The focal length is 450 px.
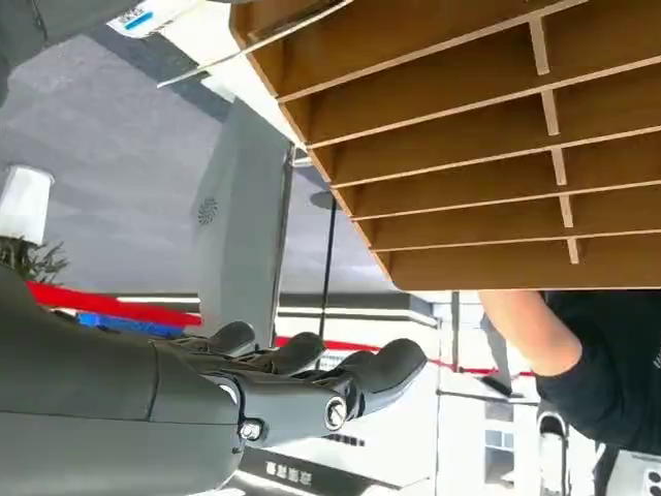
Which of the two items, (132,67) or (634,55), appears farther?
(132,67)

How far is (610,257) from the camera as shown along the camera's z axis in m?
0.21

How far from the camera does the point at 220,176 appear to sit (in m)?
1.42

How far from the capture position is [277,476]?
166.90 inches

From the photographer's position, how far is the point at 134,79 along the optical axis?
1.67 meters

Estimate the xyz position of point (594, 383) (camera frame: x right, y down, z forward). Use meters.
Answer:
(0.387, 0.201, 0.693)

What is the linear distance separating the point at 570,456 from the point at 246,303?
121.5 centimetres

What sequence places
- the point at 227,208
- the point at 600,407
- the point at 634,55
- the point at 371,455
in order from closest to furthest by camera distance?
1. the point at 634,55
2. the point at 600,407
3. the point at 227,208
4. the point at 371,455

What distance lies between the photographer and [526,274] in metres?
0.23

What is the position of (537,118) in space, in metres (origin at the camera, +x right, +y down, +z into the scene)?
(0.077, -0.049, 0.175)

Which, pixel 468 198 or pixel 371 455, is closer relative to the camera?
pixel 468 198

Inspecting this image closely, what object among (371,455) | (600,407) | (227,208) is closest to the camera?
(600,407)

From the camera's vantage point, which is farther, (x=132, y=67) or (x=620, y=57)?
(x=132, y=67)

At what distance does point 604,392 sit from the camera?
0.70 meters

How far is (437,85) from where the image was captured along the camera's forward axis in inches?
6.91

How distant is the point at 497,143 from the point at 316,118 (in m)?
0.08

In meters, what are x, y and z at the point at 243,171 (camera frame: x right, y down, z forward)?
(-0.285, -0.249, 1.431)

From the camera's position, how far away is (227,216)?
1.34m

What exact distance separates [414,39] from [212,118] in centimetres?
189.7

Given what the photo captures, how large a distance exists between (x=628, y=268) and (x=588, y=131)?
0.255 ft

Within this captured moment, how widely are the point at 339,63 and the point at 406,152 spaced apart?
5.0 centimetres

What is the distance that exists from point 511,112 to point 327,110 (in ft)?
0.25

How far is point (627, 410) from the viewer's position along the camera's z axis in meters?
0.71
